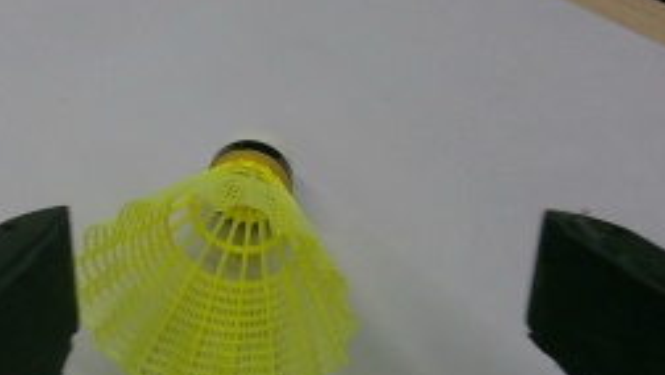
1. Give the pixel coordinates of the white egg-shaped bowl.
I can't spot any white egg-shaped bowl.
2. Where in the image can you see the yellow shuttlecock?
(233, 283)
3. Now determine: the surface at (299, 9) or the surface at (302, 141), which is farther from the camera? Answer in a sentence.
The surface at (299, 9) is further away.
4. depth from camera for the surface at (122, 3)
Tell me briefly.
25.1 centimetres from the camera.
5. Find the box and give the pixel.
This photo doesn't show any box.
